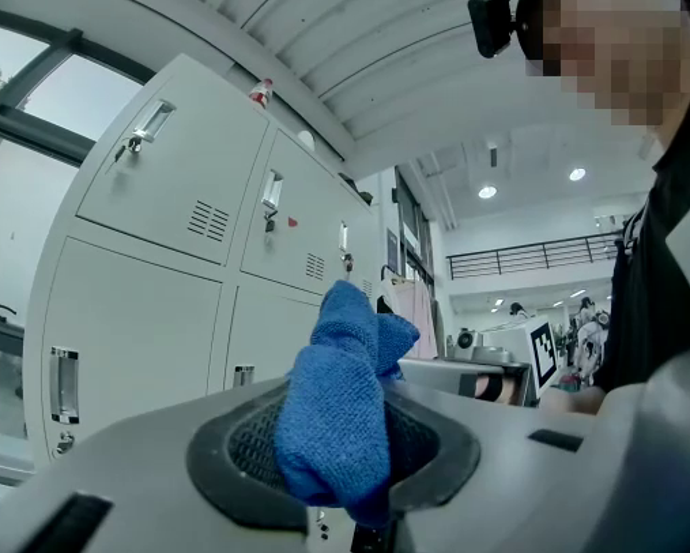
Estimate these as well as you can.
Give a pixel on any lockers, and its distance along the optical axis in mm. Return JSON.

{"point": [166, 206], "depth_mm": 258}

